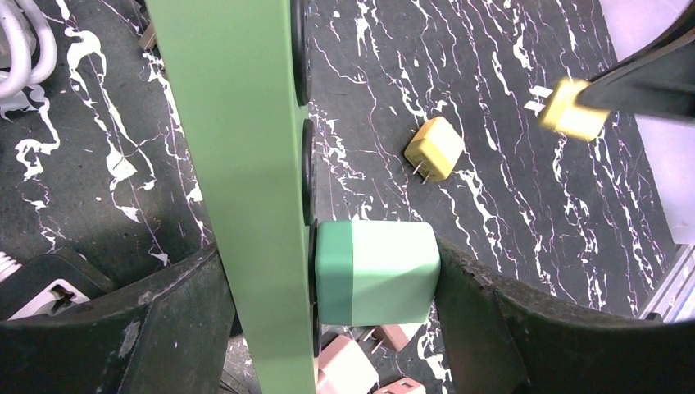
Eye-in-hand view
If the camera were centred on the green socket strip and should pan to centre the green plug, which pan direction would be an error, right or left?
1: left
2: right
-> 1
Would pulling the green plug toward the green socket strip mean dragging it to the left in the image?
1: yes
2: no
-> 1
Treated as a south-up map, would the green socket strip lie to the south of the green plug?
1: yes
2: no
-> 1
